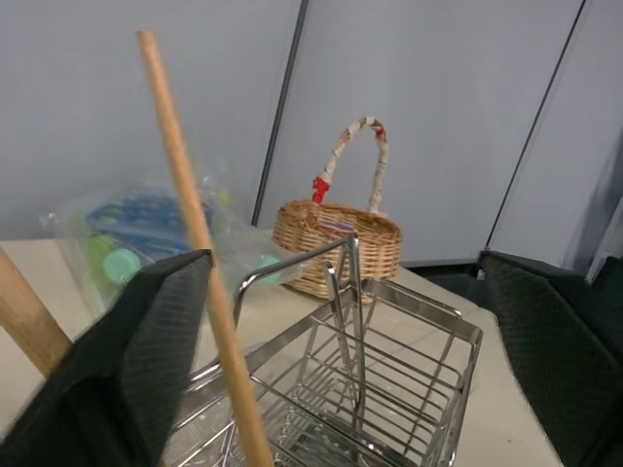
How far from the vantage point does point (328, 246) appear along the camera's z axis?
0.184 metres

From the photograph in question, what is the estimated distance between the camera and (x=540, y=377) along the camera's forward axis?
0.075m

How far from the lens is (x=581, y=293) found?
0.070m

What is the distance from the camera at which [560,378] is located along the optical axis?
0.069 m

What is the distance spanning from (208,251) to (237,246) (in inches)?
15.26

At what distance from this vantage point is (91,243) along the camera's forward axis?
1.258 ft

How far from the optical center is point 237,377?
0.106 meters

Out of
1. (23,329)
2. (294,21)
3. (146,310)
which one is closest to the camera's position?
(146,310)

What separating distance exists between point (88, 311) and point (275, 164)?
0.649 meters

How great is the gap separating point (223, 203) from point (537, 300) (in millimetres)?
494

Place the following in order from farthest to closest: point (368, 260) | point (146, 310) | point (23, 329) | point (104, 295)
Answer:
1. point (368, 260)
2. point (104, 295)
3. point (23, 329)
4. point (146, 310)

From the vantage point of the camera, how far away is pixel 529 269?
0.081m

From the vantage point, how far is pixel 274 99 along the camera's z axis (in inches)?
34.00

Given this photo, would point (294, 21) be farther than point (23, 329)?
Yes

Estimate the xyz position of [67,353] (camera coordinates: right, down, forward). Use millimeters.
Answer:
(-39, 19, 62)

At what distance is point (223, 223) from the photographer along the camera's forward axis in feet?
1.641

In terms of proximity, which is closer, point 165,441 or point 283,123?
point 165,441

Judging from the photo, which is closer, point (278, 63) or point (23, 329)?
point (23, 329)

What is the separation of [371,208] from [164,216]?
337mm

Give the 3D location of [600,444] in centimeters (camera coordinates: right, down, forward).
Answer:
(4.6, 3.3, 6.1)

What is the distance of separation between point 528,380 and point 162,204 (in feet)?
1.546

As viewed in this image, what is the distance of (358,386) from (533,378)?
20.2 cm

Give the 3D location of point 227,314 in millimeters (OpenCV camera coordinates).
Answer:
(-24, 22, 111)
